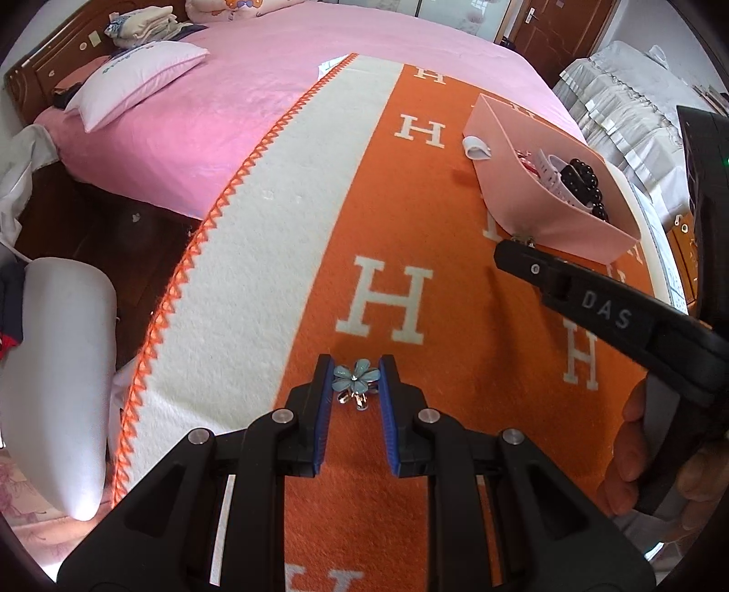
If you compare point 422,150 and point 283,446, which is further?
point 422,150

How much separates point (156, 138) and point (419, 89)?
518 mm

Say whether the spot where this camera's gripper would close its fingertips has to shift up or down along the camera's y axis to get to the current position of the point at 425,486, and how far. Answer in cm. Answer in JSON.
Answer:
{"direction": "down", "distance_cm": 6.2}

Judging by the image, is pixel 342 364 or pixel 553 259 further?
pixel 342 364

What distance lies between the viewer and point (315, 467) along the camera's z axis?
6.4 cm

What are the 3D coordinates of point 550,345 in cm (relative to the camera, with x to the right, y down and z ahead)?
(12.5, 3.8, 14.8)

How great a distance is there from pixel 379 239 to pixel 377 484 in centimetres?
13.2

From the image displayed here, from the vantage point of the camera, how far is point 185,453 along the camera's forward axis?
0.175 ft

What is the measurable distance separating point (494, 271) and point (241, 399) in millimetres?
162

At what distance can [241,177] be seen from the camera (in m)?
0.171

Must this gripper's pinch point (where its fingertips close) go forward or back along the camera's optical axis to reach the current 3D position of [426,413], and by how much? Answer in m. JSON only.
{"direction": "back", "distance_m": 0.054}

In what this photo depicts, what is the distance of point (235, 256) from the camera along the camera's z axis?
0.478 ft

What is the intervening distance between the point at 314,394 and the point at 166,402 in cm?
8.5

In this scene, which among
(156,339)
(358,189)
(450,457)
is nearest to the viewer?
(450,457)

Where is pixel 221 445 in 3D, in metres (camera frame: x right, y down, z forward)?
(-0.039, 0.046, 0.065)

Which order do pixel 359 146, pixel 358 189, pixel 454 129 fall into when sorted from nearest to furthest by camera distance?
pixel 358 189 → pixel 359 146 → pixel 454 129

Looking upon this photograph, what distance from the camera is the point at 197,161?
1.440 feet

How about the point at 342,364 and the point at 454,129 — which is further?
the point at 454,129

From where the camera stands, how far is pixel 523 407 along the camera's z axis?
0.130m

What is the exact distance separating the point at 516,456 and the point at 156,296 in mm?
1013

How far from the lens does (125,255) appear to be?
80.1 cm

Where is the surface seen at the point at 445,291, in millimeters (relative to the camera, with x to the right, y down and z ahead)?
(50, 3, 155)

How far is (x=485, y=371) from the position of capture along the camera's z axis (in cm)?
13.7

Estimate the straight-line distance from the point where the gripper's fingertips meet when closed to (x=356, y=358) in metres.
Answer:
0.002

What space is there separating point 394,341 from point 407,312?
0.059 ft

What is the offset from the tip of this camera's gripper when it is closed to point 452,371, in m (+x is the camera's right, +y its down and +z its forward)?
(0.050, 0.009, 0.005)

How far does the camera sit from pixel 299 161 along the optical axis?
0.602ft
